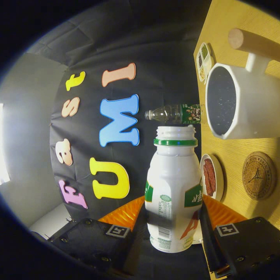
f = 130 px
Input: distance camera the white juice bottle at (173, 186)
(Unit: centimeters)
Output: The z-distance from the camera to the white juice bottle at (173, 186) is 9.1 cm.
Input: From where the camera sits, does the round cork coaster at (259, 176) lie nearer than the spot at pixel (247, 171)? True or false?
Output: True
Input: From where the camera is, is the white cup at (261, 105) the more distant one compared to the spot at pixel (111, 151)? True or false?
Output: False
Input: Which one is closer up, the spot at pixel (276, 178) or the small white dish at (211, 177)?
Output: In the comparison between the spot at pixel (276, 178) and the small white dish at (211, 177), the closer to the camera is the spot at pixel (276, 178).
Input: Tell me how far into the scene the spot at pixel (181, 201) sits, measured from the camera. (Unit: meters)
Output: Measured from the camera, the spot at pixel (181, 201) is 0.089 m away.
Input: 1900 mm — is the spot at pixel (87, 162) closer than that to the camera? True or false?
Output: True
